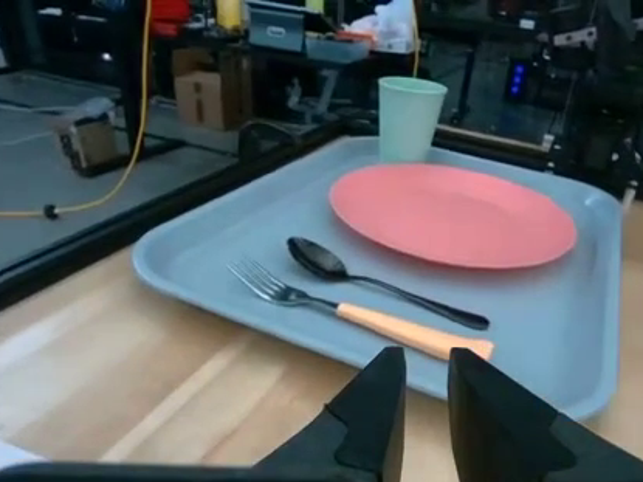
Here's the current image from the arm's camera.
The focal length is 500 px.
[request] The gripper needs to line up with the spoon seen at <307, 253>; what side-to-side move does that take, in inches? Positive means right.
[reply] -3
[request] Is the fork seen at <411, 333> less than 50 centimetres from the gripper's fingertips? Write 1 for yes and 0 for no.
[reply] 1
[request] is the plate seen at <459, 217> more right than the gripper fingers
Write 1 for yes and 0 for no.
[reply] 1
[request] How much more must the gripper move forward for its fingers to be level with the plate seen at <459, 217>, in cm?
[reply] 43
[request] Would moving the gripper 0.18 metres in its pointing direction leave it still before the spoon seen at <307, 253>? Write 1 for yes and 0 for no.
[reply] 1
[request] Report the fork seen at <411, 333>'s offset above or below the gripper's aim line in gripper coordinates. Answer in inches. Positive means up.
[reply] -4
